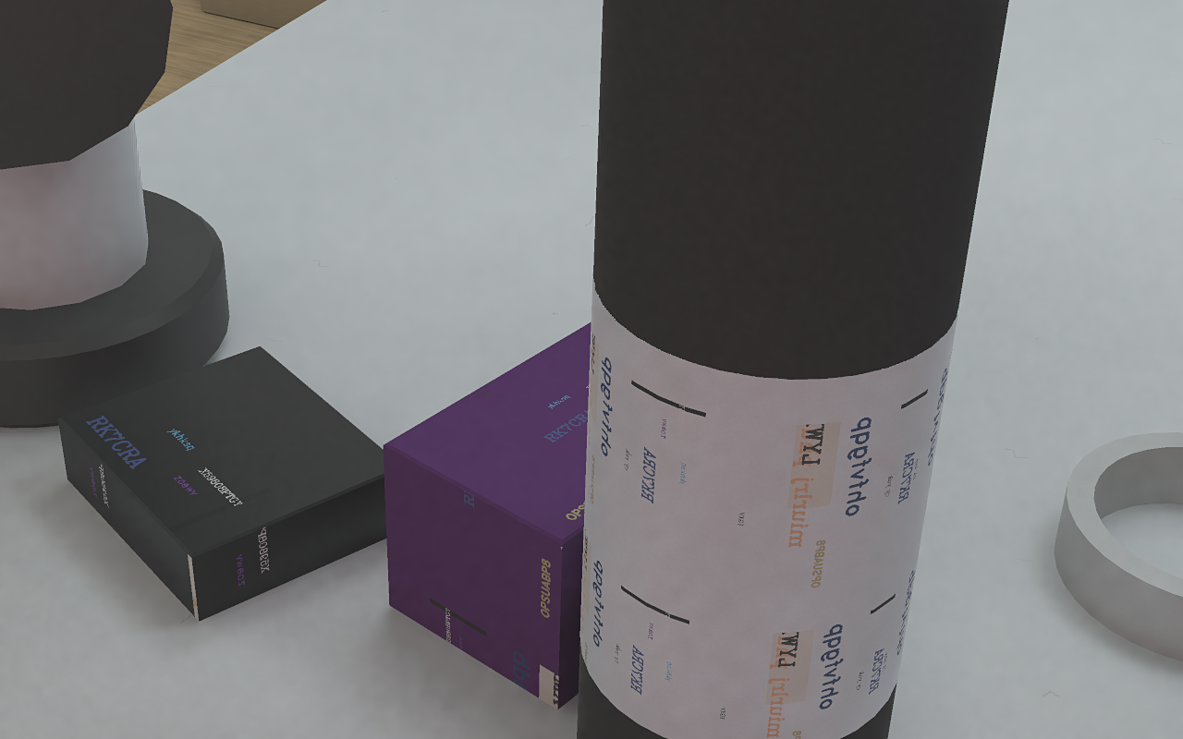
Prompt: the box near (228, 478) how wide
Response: About 8 centimetres.

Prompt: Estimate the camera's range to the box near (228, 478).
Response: It's about 57 centimetres away.

